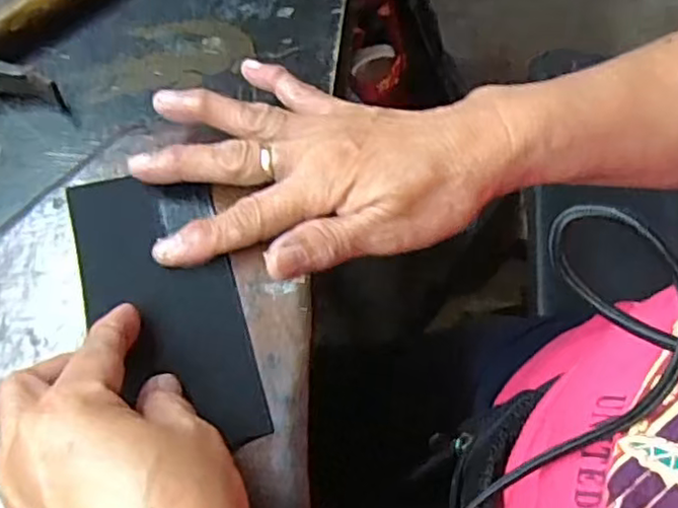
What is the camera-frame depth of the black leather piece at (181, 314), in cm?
29.8
